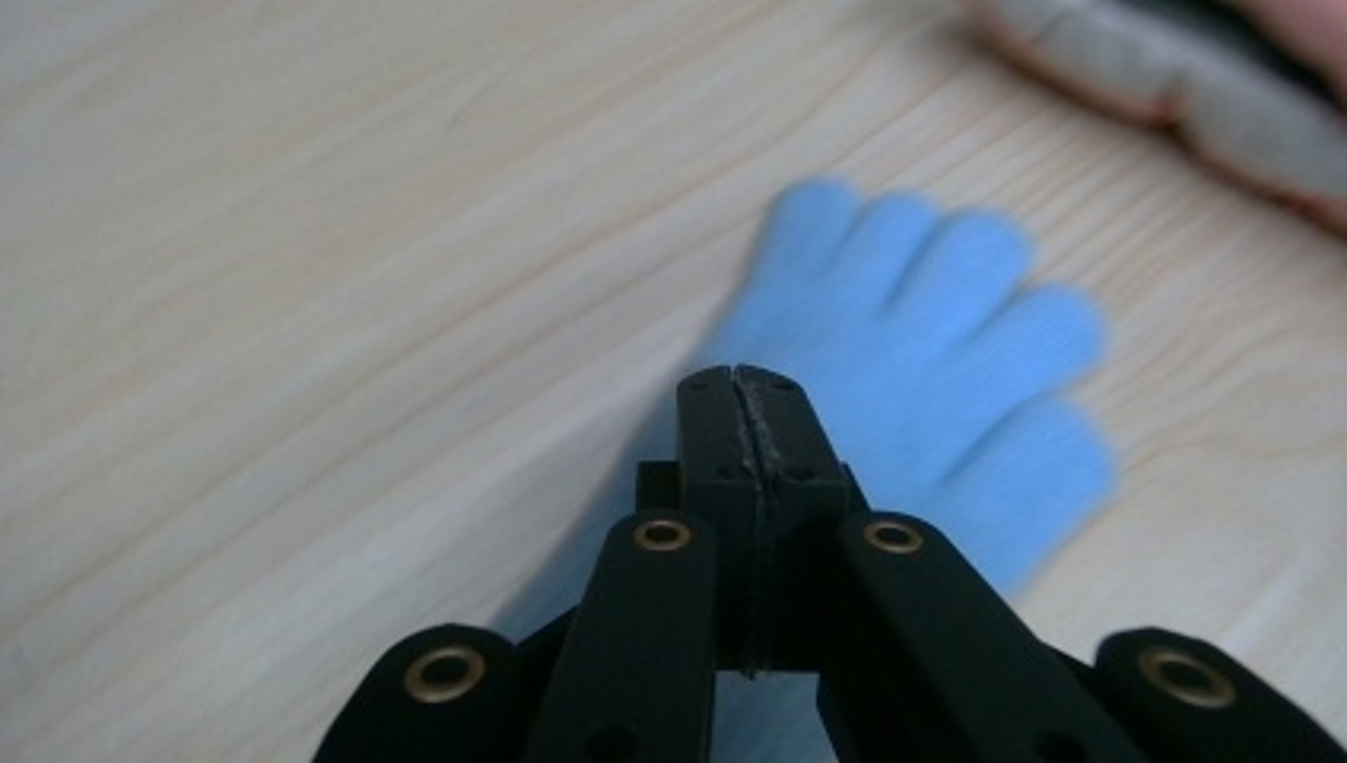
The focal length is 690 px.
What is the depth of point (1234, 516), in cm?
13.2
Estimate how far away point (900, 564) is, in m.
0.068
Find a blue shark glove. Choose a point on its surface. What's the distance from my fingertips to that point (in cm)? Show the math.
Where the fingertips would meet: at (736, 421), depth ≈ 11.2 cm
Blue shark glove: at (884, 309), depth ≈ 15.1 cm
Forward = object depth - fingertip depth = 15.1 - 11.2 = 3.9 cm
Right of the fingertips ≈ 3.6 cm
Down from the fingertips ≈ -2.2 cm
Straight-line distance = √(forward² + right² + down²) = √(3.9² + 3.6² + (-2.2)²) = 5.7 cm
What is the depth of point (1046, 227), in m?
0.161
